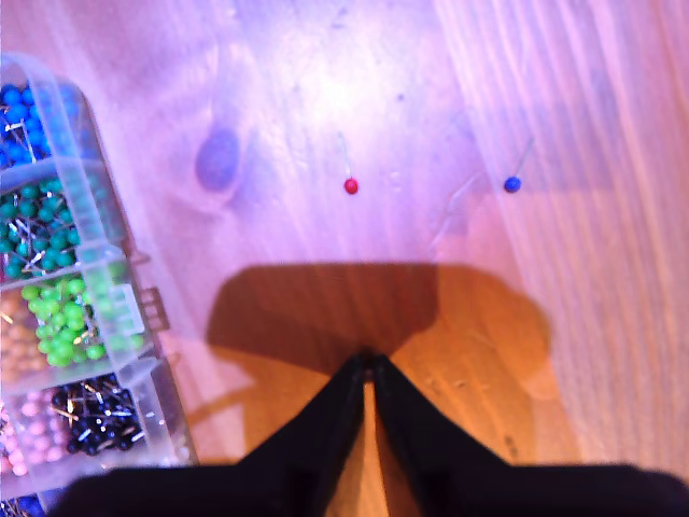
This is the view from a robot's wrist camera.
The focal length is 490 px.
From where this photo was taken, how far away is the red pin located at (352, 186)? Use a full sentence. The red pin located at (352, 186) has a depth from the camera of 12.6 cm.
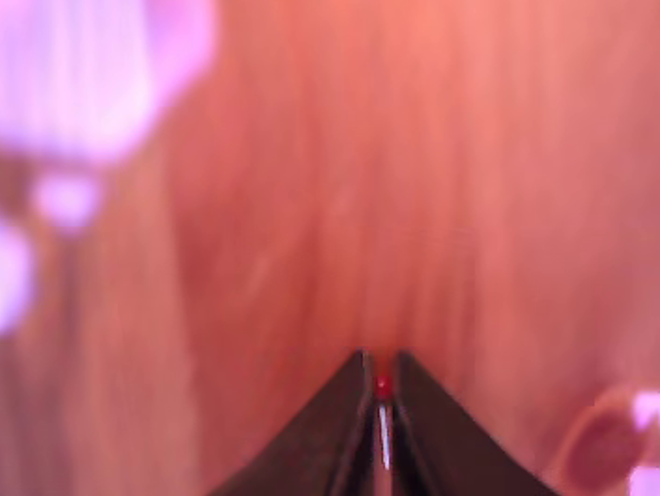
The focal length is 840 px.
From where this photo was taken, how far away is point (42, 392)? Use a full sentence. Point (42, 392) has a depth from the camera of 13.8 cm.
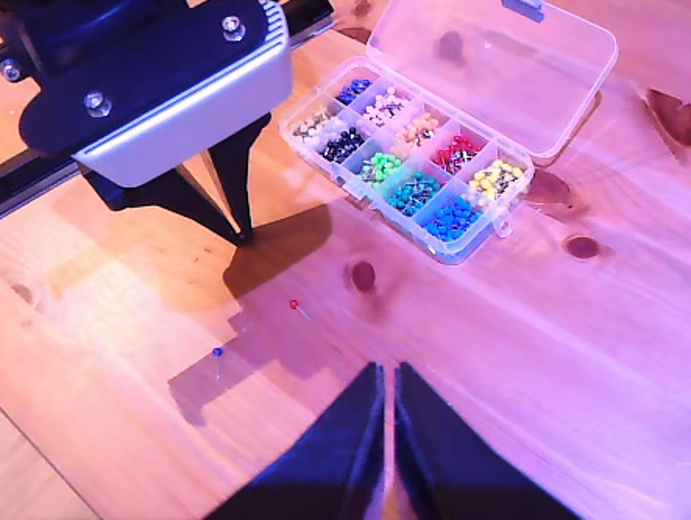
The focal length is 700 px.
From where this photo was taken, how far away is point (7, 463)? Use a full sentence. Point (7, 463) has a depth from the camera of 32.9 cm.
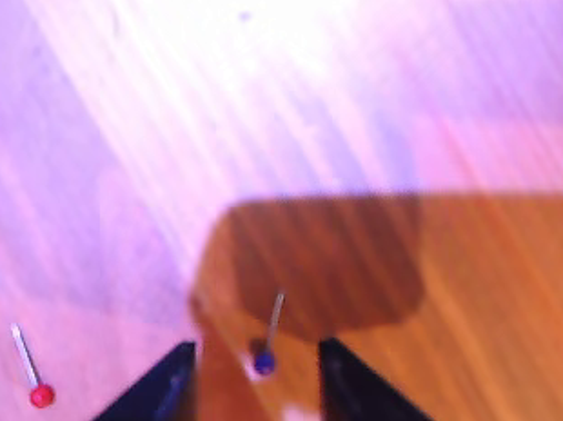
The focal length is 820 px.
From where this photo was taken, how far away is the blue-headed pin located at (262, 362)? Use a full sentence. The blue-headed pin located at (262, 362) has a depth from the camera of 14.3 cm.
